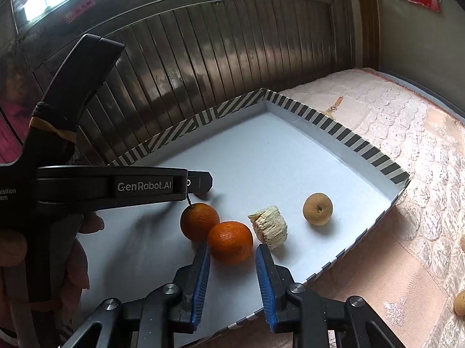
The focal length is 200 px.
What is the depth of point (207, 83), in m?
0.299
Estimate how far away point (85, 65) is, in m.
0.065
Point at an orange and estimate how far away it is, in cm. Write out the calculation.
Position in the image: (230, 241)
Edge pixels: (230, 221), (230, 264)
Span in pixels = 264 - 221 = 43 px
Actual span ≈ 2.7 cm
Depth = focal length * actual span / span in pixels = 200 * 2.7 / 43 = 12.6 cm
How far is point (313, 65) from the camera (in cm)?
37.7
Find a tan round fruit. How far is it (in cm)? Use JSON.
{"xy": [317, 207], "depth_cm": 13.7}
